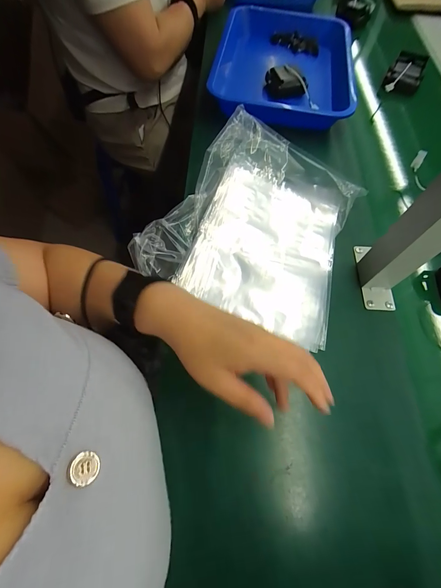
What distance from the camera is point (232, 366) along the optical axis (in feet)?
0.699

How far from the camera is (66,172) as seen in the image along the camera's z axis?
1222mm

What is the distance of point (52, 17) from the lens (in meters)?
0.575

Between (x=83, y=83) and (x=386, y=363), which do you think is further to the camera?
(x=83, y=83)

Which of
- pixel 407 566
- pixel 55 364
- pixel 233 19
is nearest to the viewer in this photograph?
pixel 55 364

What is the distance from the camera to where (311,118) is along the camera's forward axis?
0.499 meters

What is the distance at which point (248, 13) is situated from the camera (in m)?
0.650

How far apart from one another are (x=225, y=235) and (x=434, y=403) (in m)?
0.348

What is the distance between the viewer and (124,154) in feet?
2.579

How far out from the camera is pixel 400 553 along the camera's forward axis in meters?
0.290

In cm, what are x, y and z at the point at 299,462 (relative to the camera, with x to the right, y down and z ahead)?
(8.3, 17.6, 28.7)

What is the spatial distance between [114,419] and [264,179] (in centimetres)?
39.6

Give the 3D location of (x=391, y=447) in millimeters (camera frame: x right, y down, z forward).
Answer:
(219, 196, 352)

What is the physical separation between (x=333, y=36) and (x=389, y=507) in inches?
35.32

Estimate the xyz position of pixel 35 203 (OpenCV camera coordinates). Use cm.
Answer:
(-93.3, -45.8, 137.9)

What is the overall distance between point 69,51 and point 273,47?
47.3 cm

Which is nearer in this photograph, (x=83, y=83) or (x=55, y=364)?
(x=55, y=364)

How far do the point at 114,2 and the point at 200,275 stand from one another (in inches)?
22.23

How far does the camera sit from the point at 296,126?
529 millimetres

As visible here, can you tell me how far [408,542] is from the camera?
0.967 ft

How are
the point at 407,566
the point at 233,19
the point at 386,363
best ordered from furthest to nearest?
the point at 233,19, the point at 386,363, the point at 407,566

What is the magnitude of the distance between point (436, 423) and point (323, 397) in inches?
9.61

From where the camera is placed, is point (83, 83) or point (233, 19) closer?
point (233, 19)
